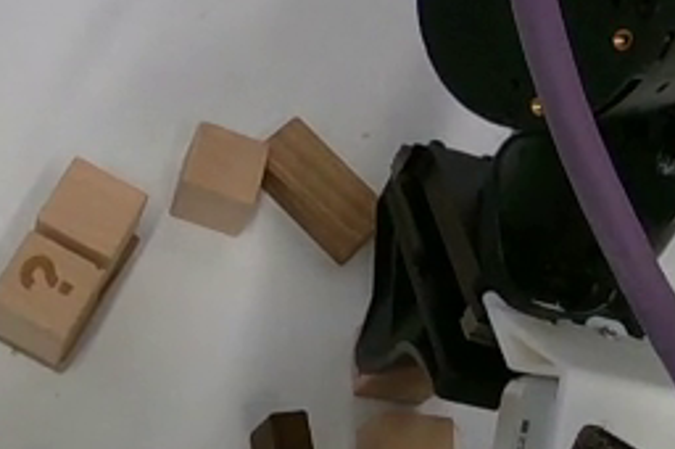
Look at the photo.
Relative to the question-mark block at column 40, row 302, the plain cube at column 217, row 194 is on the right in the image.
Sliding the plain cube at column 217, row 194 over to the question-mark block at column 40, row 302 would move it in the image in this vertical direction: down.
